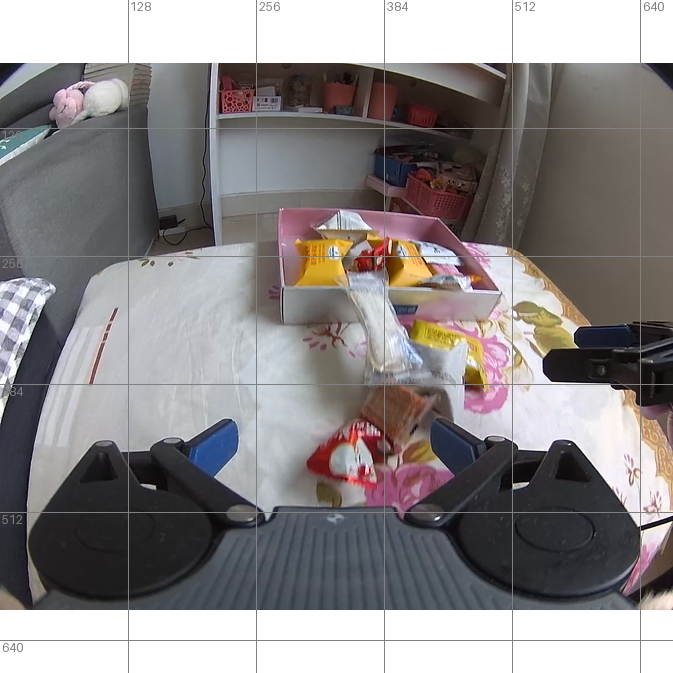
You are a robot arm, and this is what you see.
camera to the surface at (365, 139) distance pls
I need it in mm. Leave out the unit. 1062
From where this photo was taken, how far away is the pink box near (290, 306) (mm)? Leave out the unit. 300
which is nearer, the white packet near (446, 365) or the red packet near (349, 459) red packet
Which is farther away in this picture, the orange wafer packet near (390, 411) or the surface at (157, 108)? surface at (157, 108)
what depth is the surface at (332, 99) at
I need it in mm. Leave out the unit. 822
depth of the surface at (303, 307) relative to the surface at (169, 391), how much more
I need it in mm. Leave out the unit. 57
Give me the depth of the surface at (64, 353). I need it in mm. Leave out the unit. 251
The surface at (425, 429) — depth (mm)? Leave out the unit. 252
